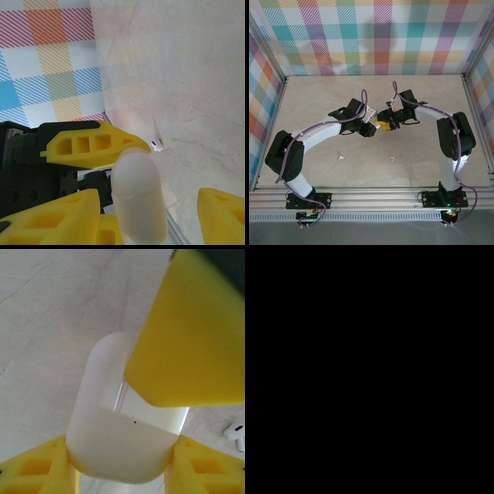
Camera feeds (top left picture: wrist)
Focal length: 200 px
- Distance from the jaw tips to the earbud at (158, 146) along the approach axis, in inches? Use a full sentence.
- Measured along the approach axis, the fingertips are short of the earbud at (158, 146) by 8.1 inches.
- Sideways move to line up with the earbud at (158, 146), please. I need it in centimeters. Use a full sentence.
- Relative to the jaws, the side-to-side position of the earbud at (158, 146) is 1.9 centimeters to the right.
